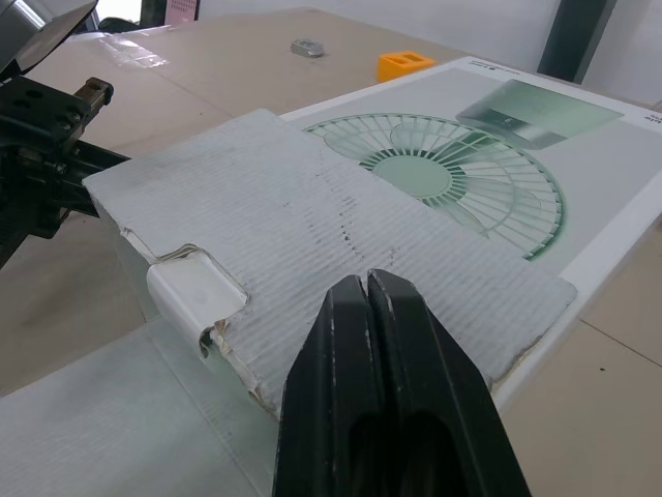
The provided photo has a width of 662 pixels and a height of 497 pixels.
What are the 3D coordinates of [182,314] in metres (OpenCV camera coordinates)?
(-0.037, 0.015, 0.101)

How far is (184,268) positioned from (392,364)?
0.238 ft

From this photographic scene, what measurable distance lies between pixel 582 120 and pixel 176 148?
18.8 cm

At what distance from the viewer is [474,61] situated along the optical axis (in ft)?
0.842

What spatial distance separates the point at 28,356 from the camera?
0.593 ft

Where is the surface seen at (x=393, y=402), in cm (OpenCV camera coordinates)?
(0.9, 2.2, 6.0)

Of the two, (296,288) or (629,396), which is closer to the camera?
(296,288)

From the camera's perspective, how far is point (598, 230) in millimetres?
133

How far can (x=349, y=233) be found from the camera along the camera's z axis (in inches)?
4.94

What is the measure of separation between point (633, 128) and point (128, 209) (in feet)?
0.732

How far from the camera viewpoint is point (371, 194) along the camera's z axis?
0.461 ft

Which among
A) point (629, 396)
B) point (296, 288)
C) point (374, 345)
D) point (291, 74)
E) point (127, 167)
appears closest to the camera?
point (374, 345)

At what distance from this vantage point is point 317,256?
117mm

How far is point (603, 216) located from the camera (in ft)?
0.453

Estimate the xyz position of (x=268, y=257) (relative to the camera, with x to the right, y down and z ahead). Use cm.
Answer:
(-1.8, 0.1, 11.6)

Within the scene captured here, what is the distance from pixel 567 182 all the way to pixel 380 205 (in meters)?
0.077

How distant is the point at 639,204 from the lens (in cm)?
14.5

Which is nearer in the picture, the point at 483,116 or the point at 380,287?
the point at 380,287

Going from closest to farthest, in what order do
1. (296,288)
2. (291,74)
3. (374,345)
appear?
(374,345)
(296,288)
(291,74)

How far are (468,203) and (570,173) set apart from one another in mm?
52

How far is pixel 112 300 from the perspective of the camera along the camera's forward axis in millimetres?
206

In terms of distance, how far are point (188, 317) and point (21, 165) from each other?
0.372ft

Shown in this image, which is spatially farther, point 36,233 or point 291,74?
point 291,74
